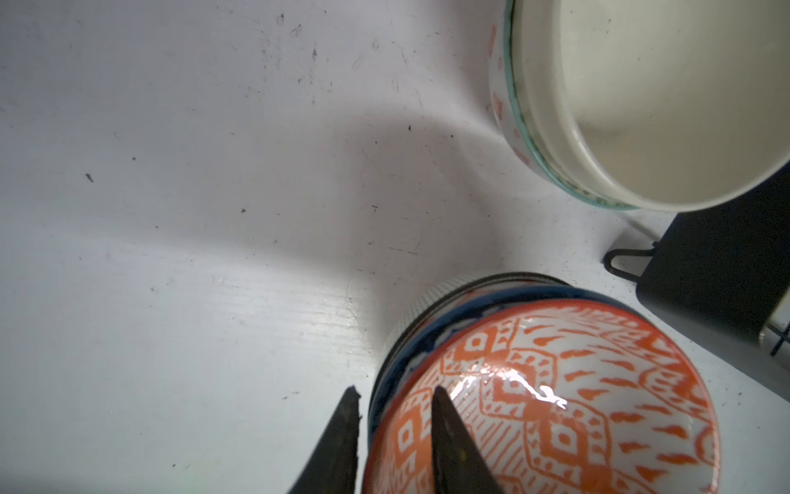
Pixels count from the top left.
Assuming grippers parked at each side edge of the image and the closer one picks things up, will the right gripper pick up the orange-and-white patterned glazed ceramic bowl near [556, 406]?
yes
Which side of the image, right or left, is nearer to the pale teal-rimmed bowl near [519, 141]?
right
